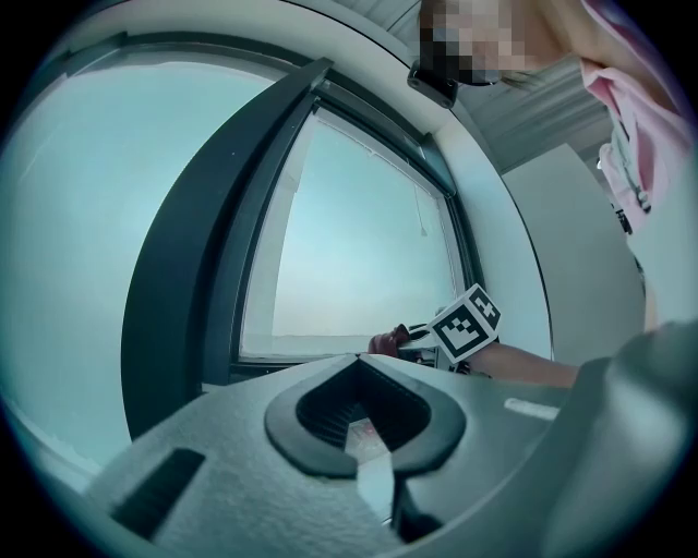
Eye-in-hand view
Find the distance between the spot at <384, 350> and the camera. 25.9 centimetres
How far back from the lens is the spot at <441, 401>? 5.4 centimetres
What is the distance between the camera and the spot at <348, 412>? 8.8 centimetres
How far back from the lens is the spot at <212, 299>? 15.6 centimetres
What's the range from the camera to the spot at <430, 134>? 96.7 centimetres
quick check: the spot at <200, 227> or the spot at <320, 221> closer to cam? the spot at <200, 227>
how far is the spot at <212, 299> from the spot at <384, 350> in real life 25.8 centimetres
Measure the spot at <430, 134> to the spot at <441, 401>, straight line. 157.4 centimetres
